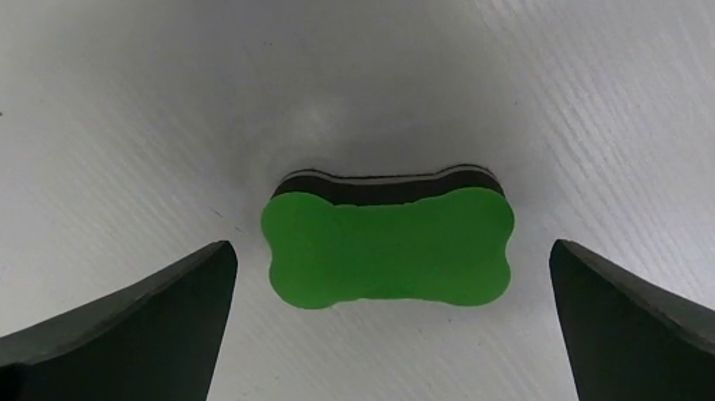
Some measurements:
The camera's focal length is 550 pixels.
Prompt: how far ahead along the gripper direction is the green eraser at 424,238
Measure in centimetres. Roughly is fine.
Response: 1 centimeter

Prompt: how far is the green eraser at 424,238 off the gripper centerline, left or right, in centimetres? Roughly is fine.
Response: 1 centimeter right

